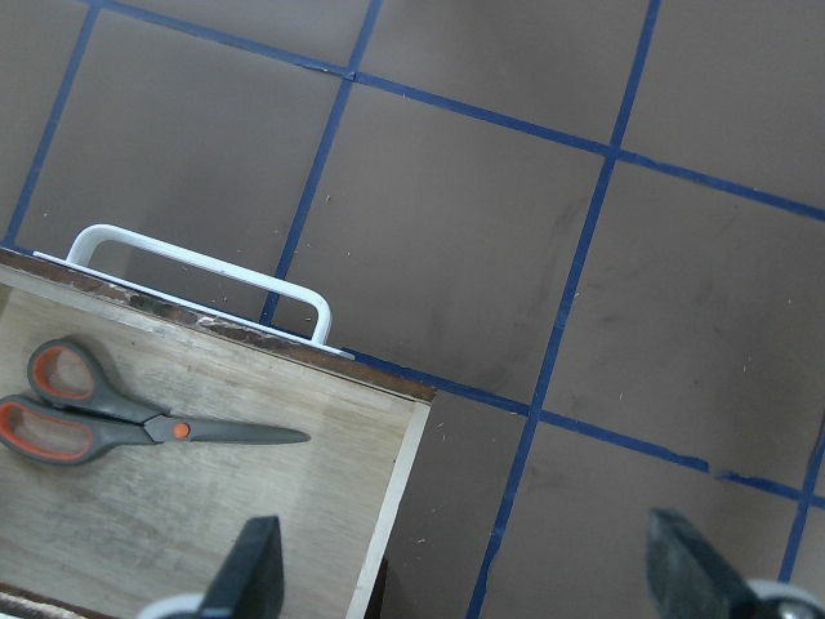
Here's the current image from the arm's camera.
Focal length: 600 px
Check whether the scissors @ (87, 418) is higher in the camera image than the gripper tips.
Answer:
Yes.
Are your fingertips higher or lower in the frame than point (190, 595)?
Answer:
The fingertips are higher in the frame.
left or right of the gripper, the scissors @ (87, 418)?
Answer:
My answer: left.
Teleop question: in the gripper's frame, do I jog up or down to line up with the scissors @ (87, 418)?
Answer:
For pointing at the scissors @ (87, 418), the required vertical shift in the gripper's frame is down.
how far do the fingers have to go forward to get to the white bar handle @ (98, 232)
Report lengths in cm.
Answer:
Something like 21.6 centimetres.
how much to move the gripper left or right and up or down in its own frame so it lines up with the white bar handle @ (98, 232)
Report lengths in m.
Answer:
The gripper should go 0.209 metres left and 0.084 metres up.
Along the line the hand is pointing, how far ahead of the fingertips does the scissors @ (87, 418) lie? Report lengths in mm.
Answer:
Approx. 214 millimetres.
